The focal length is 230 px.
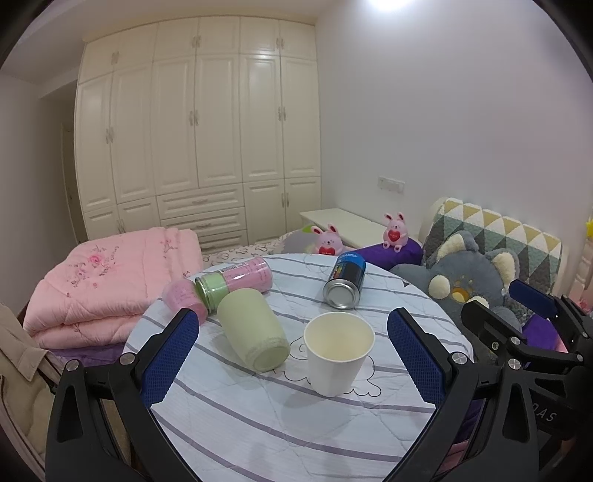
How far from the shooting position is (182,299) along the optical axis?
1.078 feet

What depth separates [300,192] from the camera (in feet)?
7.264

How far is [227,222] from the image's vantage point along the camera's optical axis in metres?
2.023

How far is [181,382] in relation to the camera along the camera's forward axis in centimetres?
23.3

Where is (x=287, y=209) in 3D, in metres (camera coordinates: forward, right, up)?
(2.217, -0.041, 0.340)

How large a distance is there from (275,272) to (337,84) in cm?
188.0

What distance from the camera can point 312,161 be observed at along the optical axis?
215.3 centimetres

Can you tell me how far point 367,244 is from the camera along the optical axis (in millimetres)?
1244

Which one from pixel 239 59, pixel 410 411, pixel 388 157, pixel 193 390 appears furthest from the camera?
pixel 239 59

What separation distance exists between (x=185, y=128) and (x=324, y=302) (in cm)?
186.6

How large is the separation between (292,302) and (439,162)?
1.147m

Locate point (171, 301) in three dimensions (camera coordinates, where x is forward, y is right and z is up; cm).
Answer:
(32.9, -19.7, -9.4)

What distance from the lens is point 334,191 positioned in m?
2.063

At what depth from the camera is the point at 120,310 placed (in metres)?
0.643

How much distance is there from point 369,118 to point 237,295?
1.619m

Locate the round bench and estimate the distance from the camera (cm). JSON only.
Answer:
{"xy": [259, 426], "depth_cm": 18.6}

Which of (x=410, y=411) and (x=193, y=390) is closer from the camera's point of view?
(x=410, y=411)

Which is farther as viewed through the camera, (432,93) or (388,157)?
(388,157)
